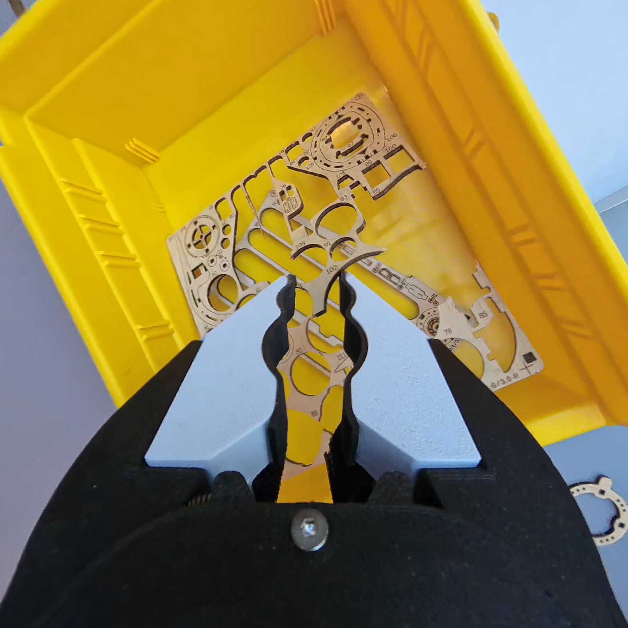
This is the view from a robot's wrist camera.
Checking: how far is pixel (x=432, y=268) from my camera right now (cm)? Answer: 20.8 centimetres
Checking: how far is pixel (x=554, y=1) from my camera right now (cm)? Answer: 18.1 centimetres
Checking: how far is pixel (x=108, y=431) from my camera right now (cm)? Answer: 7.1 centimetres
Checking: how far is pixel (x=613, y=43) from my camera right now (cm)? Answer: 17.8 centimetres
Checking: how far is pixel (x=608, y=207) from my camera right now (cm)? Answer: 18.4 centimetres
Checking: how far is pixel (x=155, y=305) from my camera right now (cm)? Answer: 19.9 centimetres
